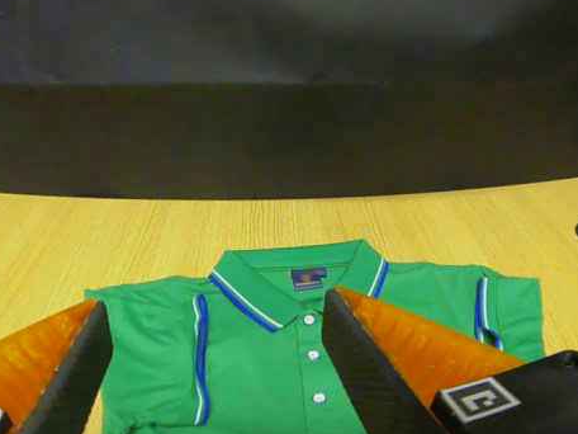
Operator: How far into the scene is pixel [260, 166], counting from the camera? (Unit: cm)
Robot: Approximately 47.7 cm
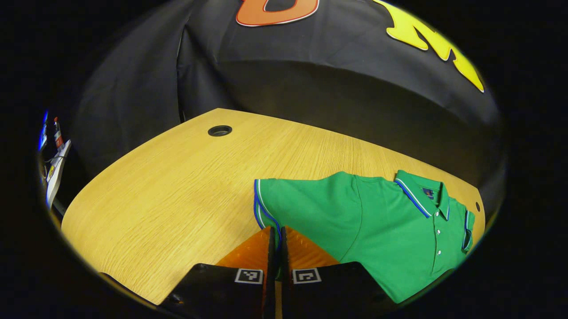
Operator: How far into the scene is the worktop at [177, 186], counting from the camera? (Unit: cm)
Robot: Approximately 15.1 cm
